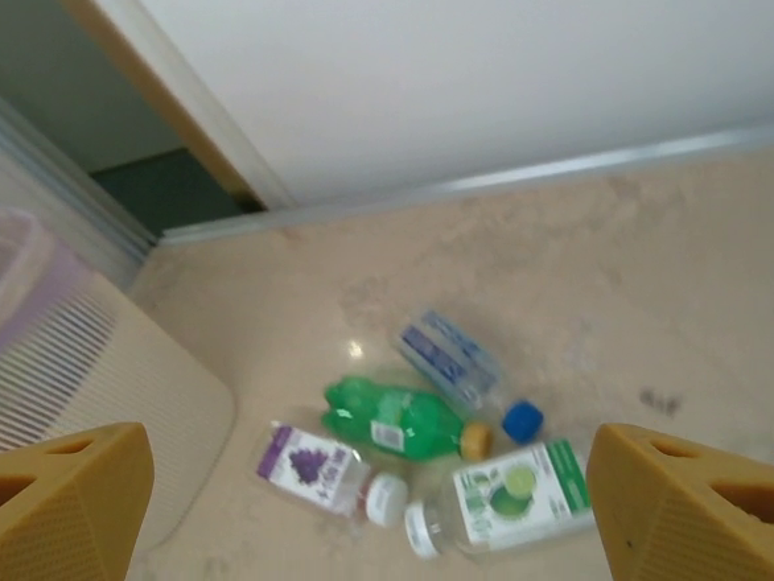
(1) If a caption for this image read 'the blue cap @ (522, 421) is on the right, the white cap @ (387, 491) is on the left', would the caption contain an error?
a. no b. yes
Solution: a. no
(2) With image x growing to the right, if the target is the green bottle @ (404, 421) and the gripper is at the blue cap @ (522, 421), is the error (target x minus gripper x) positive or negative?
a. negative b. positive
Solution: a. negative
